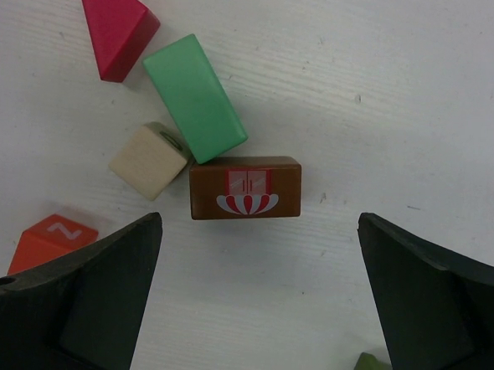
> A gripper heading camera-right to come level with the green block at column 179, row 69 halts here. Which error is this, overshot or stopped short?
Overshot.
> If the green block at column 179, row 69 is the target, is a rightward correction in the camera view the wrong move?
Yes.
